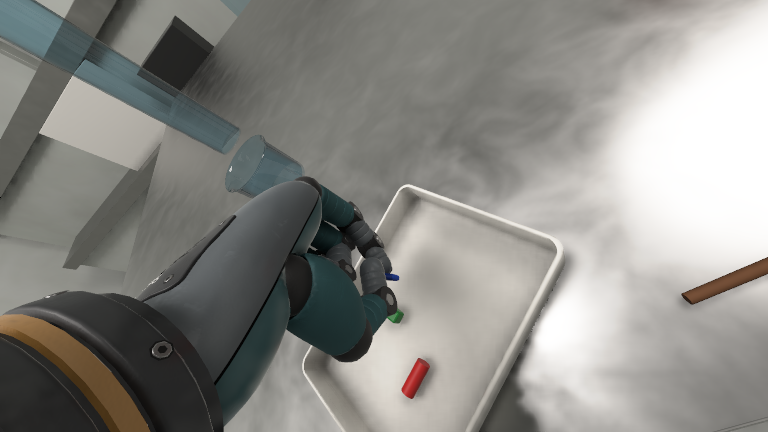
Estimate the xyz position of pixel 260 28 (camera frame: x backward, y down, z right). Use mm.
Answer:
(-793, -547, -361)

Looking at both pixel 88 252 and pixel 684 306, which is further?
pixel 88 252

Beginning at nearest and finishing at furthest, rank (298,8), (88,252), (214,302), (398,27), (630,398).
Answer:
(214,302), (630,398), (398,27), (298,8), (88,252)

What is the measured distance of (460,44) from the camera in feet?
0.985

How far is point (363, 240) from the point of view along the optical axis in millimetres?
180

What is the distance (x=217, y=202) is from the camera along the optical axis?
518mm

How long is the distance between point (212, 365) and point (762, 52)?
304 mm

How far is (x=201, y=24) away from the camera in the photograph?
124.9 cm

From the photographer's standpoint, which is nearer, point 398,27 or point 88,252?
point 398,27

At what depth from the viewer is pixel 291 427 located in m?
0.245

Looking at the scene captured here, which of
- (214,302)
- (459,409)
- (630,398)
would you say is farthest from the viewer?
(459,409)

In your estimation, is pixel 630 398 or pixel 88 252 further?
pixel 88 252

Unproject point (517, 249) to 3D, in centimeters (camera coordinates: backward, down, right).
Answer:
(-19.0, 2.3, 9.4)

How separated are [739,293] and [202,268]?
0.757 ft

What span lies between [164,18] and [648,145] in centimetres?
173.6

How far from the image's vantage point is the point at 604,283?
16.0cm

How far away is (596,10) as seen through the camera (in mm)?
224

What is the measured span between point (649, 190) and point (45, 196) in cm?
260.8

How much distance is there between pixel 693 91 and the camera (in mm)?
169

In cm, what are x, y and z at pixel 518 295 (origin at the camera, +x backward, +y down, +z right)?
(-18.0, 5.3, 8.9)

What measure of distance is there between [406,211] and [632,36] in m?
0.214

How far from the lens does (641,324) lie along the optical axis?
145 mm

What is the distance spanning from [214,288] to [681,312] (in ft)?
0.691
